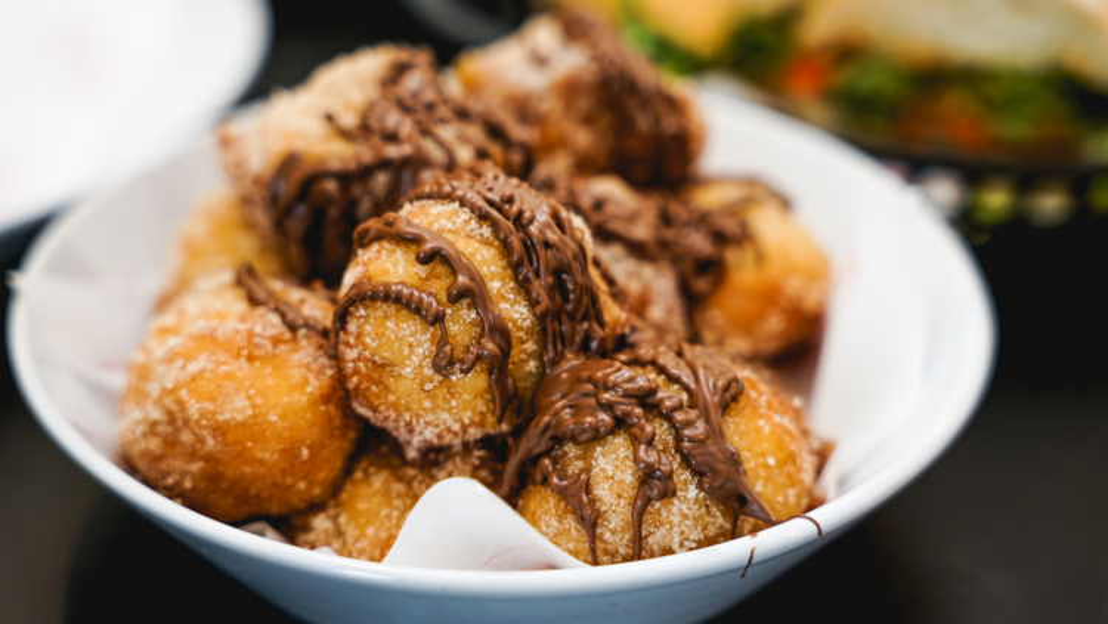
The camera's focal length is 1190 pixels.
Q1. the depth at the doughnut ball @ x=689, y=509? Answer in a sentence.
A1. The z-distance from the camera to the doughnut ball @ x=689, y=509 is 19.0 centimetres.

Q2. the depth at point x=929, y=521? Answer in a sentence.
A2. From the look of it, point x=929, y=521 is 25.0 centimetres from the camera.

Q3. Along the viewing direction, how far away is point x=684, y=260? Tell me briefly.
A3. The range from the camera to point x=684, y=260 is 25.7 centimetres.

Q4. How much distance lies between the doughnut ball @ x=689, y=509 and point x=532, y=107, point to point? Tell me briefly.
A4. The doughnut ball @ x=689, y=509 and point x=532, y=107 are 11.9 centimetres apart.

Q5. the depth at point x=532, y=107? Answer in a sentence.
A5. The distance from the camera to point x=532, y=107 comes out to 27.6 centimetres.

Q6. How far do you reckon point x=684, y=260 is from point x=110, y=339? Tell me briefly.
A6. The Euclidean distance from point x=684, y=260 to point x=110, y=339 measures 12.5 centimetres.

